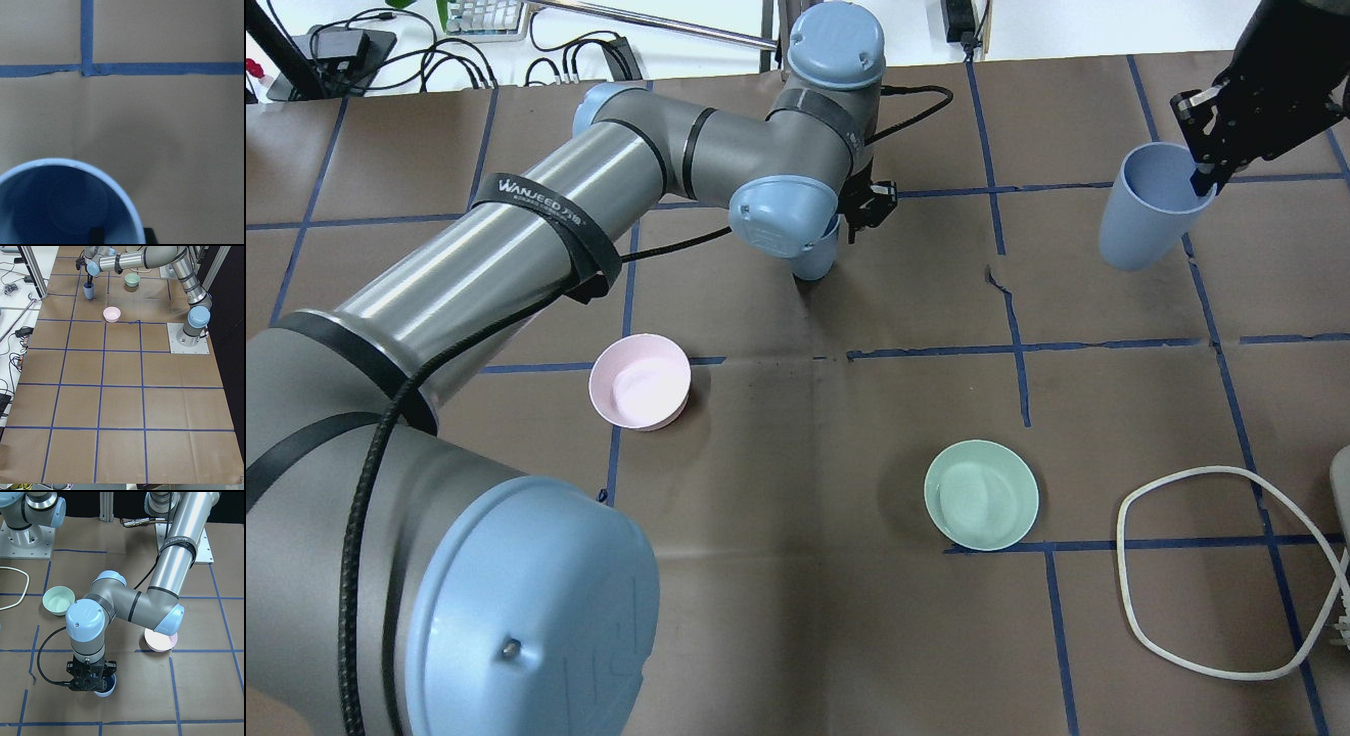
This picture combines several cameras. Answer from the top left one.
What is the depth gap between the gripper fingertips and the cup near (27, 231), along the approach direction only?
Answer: 1.6cm
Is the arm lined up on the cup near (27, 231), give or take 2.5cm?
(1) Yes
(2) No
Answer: 2
